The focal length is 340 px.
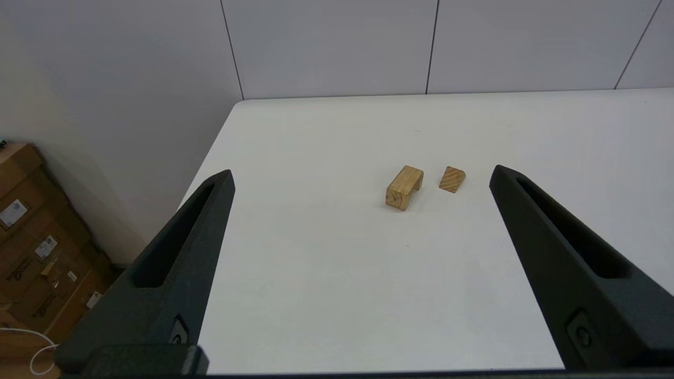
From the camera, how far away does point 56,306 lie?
101.2 cm

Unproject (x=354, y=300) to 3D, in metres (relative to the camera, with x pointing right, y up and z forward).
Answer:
(0.013, -0.112, 0.358)

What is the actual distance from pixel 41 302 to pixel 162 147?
611 mm

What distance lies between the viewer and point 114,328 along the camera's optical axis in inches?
2.51

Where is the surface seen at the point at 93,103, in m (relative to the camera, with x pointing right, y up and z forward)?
(-0.553, 0.202, 0.749)

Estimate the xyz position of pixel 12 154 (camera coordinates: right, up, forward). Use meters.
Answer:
(-0.844, 0.102, 0.864)

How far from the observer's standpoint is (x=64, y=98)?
0.742 meters

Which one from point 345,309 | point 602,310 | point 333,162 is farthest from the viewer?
point 333,162

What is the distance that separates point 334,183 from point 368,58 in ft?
1.046

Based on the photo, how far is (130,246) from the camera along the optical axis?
3.945ft

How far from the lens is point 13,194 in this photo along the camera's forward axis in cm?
86.8

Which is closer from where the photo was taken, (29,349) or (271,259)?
(271,259)

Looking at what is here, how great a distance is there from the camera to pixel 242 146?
0.592 m

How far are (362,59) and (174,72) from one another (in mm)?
390

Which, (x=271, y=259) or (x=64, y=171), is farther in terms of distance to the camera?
(x=64, y=171)

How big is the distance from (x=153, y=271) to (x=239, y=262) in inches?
13.05

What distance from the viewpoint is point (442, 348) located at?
1.042ft

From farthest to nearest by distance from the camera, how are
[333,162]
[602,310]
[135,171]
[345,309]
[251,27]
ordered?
1. [135,171]
2. [251,27]
3. [333,162]
4. [345,309]
5. [602,310]

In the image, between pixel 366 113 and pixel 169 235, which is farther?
pixel 366 113

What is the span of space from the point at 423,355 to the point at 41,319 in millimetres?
1155

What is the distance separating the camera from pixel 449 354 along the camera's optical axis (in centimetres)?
31.3

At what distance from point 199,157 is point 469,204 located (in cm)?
66.2

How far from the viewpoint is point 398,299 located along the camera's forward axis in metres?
0.358
